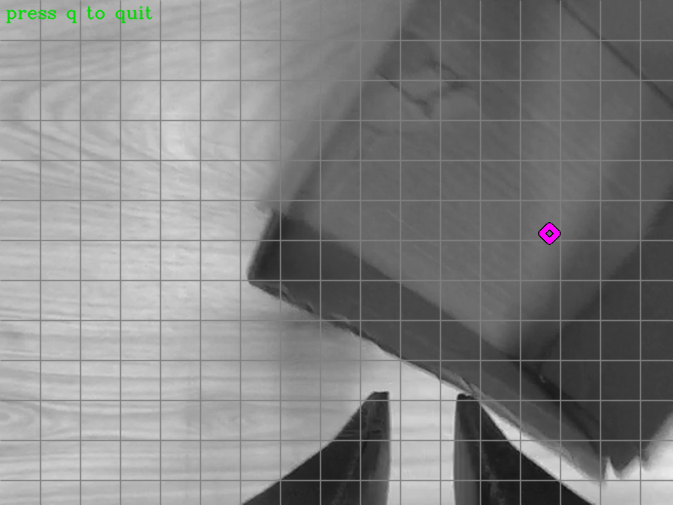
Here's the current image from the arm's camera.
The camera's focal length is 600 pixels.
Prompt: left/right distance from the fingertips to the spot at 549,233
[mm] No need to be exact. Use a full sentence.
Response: With respect to the gripper tips, the lateral displacement of the spot at 549,233 is 41 mm right.

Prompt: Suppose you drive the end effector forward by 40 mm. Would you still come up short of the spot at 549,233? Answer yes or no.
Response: yes

